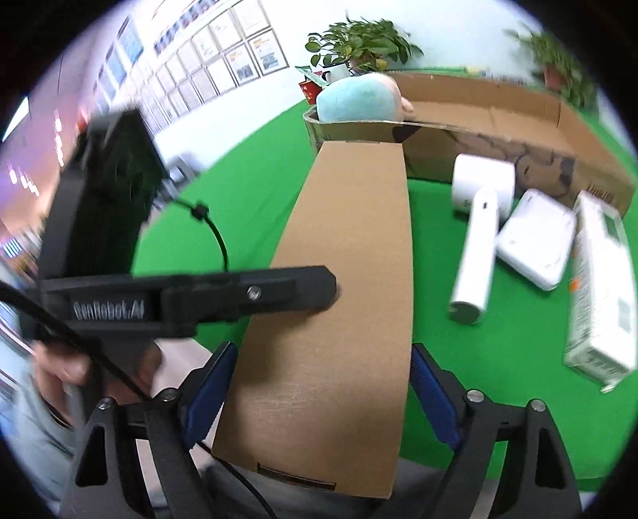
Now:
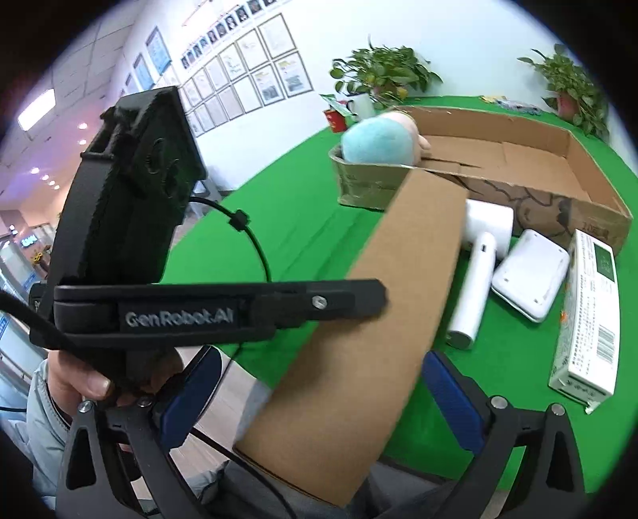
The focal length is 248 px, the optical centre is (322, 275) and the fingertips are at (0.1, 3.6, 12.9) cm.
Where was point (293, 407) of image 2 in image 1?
[249, 405]
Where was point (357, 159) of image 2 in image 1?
[333, 117]
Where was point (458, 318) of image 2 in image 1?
[462, 287]
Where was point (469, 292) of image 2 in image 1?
[473, 256]
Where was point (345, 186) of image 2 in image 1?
[321, 147]
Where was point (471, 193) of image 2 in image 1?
[465, 148]
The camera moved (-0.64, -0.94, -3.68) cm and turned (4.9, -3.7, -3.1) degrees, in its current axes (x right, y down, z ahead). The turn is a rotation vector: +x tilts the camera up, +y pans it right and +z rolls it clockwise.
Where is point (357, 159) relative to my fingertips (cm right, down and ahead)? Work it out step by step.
Match in image 1: (333, 117)
Lens distortion: too large to triangulate
Estimated depth ≈ 30.3 cm
Right of the camera ≈ 4.7 cm
Down from the camera ≈ -15.5 cm
Offset = (right, down, depth) − fingertips = (4.7, -15.5, 30.3) − (0.1, 3.6, 12.9) = (4.6, -19.1, 17.4) cm
Between the fingers? no
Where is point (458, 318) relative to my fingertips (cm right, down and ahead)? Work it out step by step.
Match in image 1: (462, 287)
Lens distortion: too large to triangulate
Estimated depth ≈ 17.3 cm
Right of the camera ≈ 10.9 cm
Down from the camera ≈ 3.5 cm
Offset = (right, down, depth) − fingertips = (10.9, 3.5, 17.3) − (0.1, 3.6, 12.9) = (10.8, -0.1, 4.4) cm
Between the fingers? no
